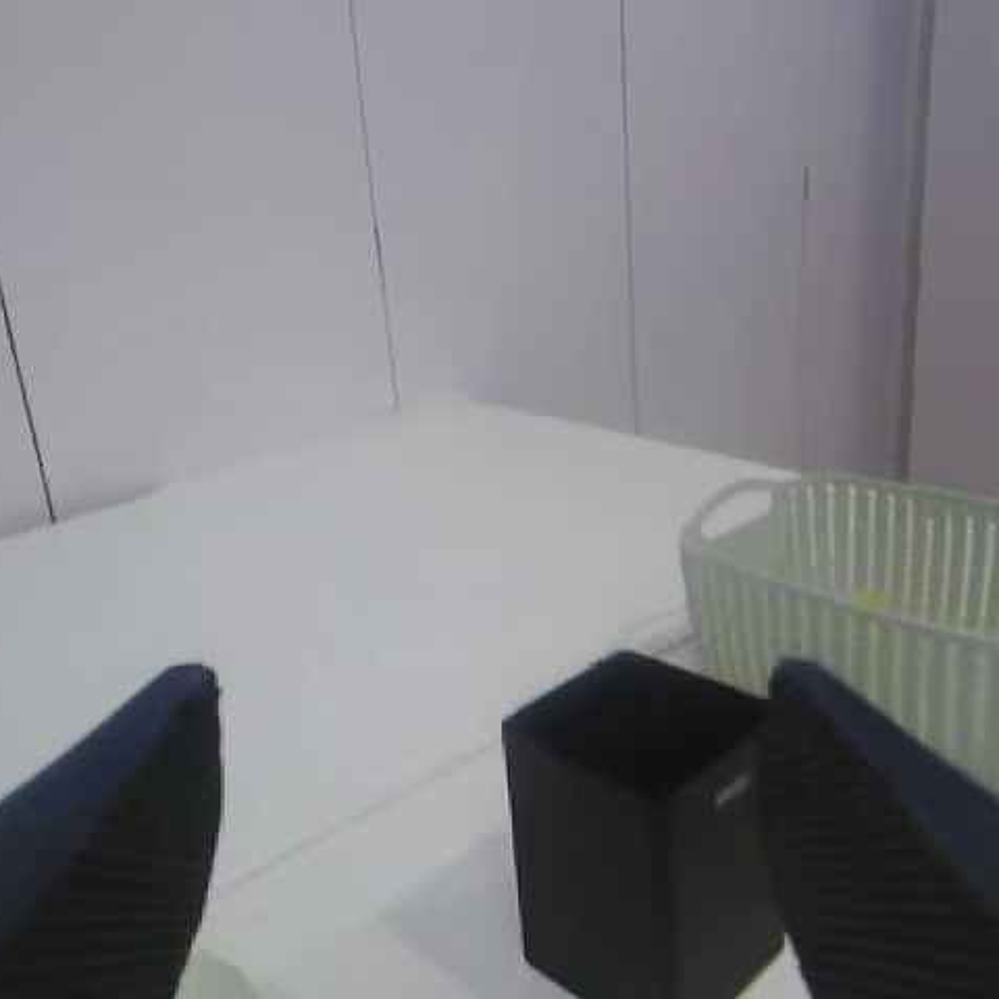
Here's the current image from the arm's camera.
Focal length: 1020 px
* **left/right shift for the black pen holder at [646, 854]:** 2.2 inches to the right
* **fingertips to the black pen holder at [646, 854] along approach axis:** 6.6 inches
